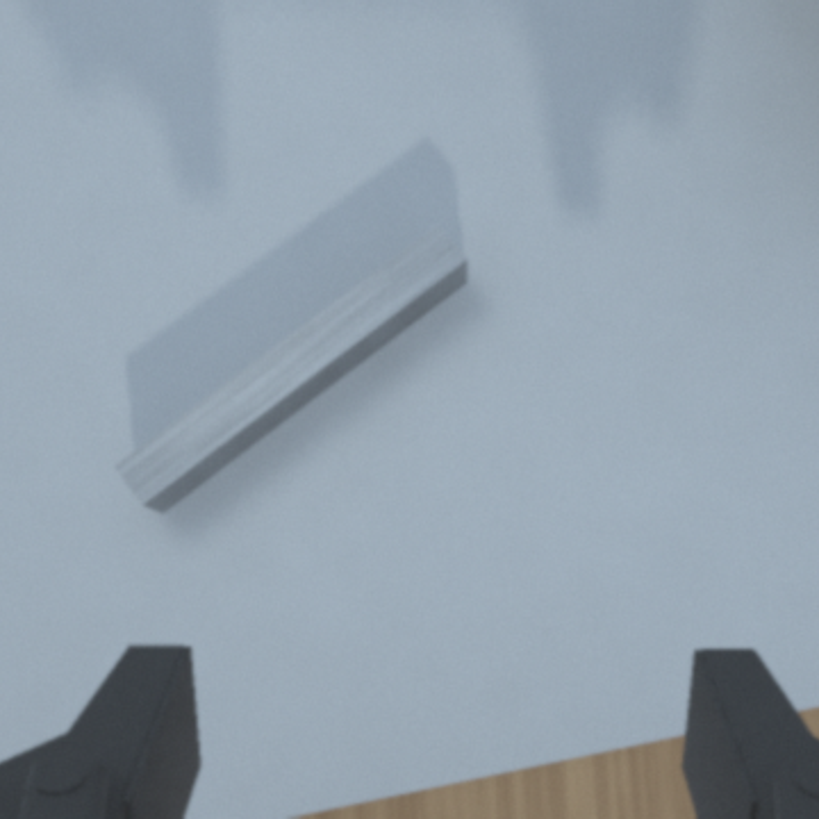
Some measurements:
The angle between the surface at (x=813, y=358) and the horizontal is 0°.
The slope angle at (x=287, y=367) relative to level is 0°.
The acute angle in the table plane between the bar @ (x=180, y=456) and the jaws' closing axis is 39°.
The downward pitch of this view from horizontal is 77°.
